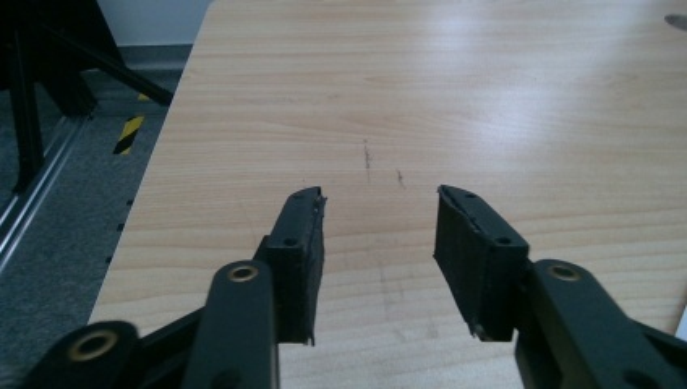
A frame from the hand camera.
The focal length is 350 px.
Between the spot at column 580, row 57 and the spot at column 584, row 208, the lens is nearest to the spot at column 584, row 208.
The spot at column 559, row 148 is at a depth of 10 inches.
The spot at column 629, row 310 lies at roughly 7 inches from the camera.
